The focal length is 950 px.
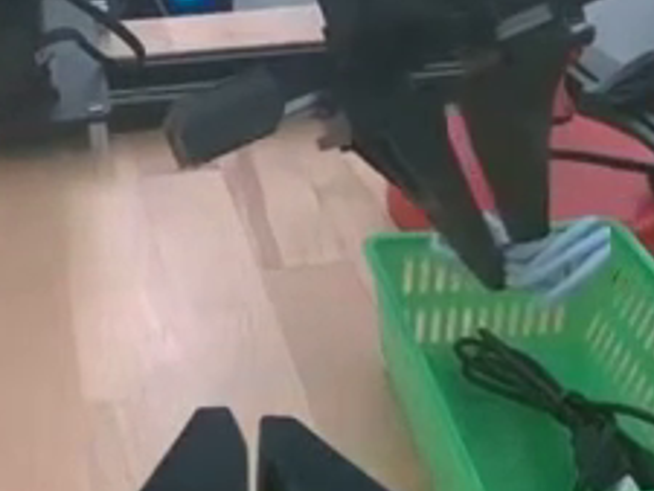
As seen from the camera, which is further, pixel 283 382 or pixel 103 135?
pixel 103 135

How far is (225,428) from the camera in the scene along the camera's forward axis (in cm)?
9.7

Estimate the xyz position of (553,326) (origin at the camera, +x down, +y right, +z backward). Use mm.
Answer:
(37, 99, -439)

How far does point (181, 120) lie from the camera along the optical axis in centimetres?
28.9

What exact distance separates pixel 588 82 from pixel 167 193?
0.275 metres

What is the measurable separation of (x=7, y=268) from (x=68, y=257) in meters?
0.032

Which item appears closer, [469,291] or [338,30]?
[338,30]

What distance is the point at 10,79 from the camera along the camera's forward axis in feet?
1.829

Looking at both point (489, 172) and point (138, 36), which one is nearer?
point (489, 172)

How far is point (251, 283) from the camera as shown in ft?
1.536

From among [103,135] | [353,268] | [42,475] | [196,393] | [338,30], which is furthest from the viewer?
[103,135]

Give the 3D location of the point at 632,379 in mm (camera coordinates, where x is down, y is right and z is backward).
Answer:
(55, 121, -400)

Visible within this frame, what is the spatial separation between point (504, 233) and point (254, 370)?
0.432 ft

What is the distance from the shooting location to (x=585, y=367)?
42.5cm

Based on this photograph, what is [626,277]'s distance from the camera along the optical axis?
1.350 ft

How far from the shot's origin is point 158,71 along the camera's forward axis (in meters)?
0.627

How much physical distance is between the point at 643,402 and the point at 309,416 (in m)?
0.132

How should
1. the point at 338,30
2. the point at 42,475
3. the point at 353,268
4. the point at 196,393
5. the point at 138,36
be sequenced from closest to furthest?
1. the point at 338,30
2. the point at 42,475
3. the point at 196,393
4. the point at 353,268
5. the point at 138,36

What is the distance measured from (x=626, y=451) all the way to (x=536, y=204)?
0.306ft

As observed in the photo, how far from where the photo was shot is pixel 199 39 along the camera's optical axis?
71.1 cm

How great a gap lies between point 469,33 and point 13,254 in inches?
10.85

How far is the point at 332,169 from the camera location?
57.0 centimetres

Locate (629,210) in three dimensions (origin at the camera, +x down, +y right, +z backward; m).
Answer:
(-0.016, 0.146, -0.495)
